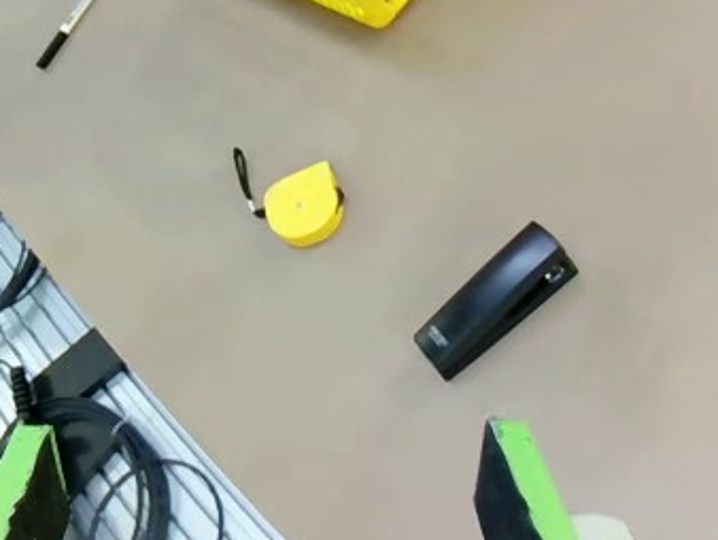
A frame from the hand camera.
Q: Does the surface at [394, 466] lie farther from the camera than the surface at [9, 122]? Write 1 for yes and 0 for no.
A: 0
Q: The surface at [200, 266] is how far from the camera, in m?
A: ~0.628 metres
Q: Judging from the image, how far is the surface at [249, 283] from the surface at [353, 194], in m?
A: ~0.109 metres
